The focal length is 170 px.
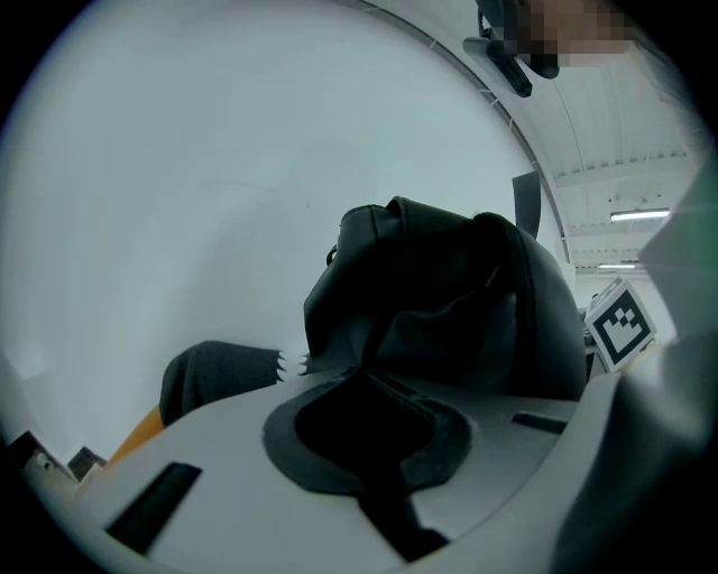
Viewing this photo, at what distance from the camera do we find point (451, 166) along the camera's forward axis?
0.465 metres

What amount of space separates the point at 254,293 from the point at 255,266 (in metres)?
0.044

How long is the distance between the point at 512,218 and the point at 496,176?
21.8cm

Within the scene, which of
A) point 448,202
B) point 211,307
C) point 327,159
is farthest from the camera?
point 448,202

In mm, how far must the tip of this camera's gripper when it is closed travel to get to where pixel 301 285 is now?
209

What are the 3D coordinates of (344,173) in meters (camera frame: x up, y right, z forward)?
(0.236, -0.030, 0.312)

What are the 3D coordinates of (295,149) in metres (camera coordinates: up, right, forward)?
(0.271, -0.125, 0.268)

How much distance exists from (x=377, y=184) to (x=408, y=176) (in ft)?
0.363

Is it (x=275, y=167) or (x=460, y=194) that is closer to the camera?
(x=275, y=167)

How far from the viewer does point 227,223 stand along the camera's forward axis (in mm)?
226

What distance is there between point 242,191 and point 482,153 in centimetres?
100.2

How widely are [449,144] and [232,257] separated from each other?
0.761m

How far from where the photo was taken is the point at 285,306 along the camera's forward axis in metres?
0.269

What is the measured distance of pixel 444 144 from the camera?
1.512 feet

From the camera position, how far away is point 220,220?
0.725ft

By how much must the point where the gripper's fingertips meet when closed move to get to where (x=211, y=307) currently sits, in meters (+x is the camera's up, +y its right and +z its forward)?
(0.021, -0.242, 0.108)

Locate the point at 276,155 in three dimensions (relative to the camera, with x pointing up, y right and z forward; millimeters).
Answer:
(250, -156, 254)

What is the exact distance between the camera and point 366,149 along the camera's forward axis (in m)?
0.332

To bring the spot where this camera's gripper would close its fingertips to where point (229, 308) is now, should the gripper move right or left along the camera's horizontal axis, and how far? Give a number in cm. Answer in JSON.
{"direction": "left", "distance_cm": 21.5}

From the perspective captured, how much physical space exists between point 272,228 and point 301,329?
0.588 feet

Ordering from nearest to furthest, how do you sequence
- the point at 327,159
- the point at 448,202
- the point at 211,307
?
1. the point at 211,307
2. the point at 327,159
3. the point at 448,202

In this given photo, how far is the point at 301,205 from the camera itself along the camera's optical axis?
0.278 m

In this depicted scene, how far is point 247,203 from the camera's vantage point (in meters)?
0.239

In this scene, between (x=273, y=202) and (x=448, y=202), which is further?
(x=448, y=202)

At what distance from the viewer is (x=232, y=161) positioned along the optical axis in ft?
0.722
